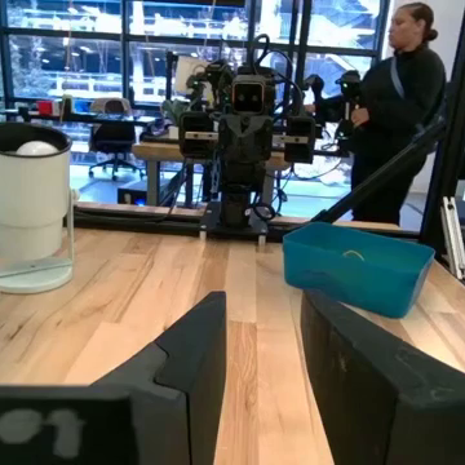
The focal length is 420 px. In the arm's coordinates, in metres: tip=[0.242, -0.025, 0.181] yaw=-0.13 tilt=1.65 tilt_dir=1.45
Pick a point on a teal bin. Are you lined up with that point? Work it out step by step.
Teal bin: at (363, 266)
Spot straight below the gripper: below the picture
Gap right in the picture ≈ 0.164 m
Gap up in the picture ≈ 0.395 m
Picture right, in the arm's axes = (cos(yaw), sin(yaw)) = (cos(-0.13), sin(-0.13)) = (0.992, -0.130)
Picture up, in the arm's axes = (-sin(yaw), cos(yaw)) = (0.130, 0.992)
Move = gap right × picture right + gap up × picture up = 0.164 × (0.992, -0.130) + 0.395 × (0.130, 0.992) = (0.214, 0.371) m
Target = tip + move = (0.242, -0.025) + (0.214, 0.371) = (0.456, 0.346) m
Length of the move = √(0.214² + 0.371²) = 0.428 m
Lined up (within 0.02 m)? 0.428 ≥ 0.02, so no
